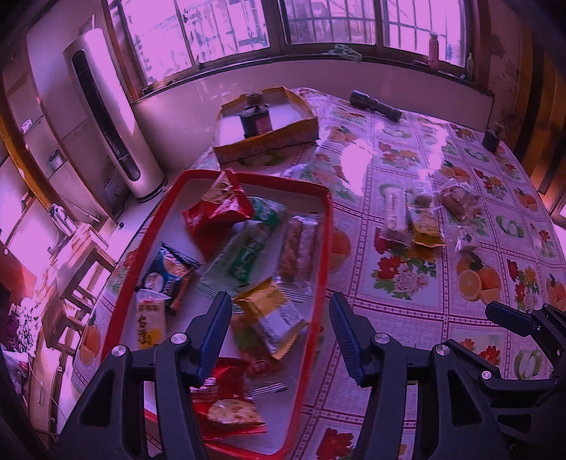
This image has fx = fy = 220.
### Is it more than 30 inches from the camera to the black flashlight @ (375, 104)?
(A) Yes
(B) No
B

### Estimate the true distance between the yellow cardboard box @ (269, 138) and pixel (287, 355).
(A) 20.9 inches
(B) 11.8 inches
B

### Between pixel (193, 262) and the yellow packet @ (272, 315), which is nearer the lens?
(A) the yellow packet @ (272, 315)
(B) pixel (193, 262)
A

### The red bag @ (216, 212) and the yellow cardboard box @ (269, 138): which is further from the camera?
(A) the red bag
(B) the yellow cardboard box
B

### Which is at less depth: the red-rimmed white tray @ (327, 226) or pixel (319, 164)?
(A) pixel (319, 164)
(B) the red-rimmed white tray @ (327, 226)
B

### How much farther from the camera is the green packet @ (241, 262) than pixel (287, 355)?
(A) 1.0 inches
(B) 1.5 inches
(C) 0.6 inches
B

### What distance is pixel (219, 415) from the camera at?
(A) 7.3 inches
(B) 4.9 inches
B

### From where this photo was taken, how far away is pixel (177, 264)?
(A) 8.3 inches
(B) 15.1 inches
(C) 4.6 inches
A

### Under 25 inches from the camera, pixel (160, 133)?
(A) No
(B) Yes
A

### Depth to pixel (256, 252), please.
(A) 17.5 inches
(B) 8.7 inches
B

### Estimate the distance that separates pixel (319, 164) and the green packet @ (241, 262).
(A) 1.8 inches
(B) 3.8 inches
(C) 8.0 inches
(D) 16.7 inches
C

